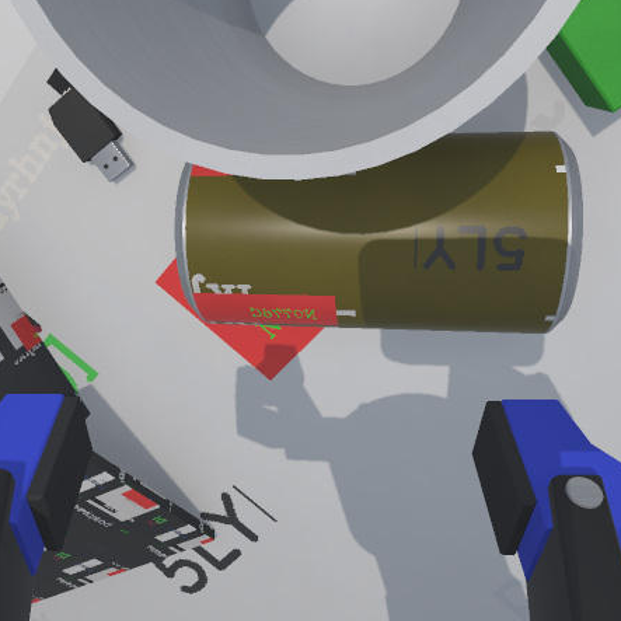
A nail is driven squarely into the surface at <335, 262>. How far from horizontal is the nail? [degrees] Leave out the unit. 89
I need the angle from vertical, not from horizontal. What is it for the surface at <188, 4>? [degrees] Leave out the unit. 2
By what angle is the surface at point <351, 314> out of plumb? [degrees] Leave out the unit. 51
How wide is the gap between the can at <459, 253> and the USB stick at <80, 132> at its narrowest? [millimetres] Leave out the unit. 37
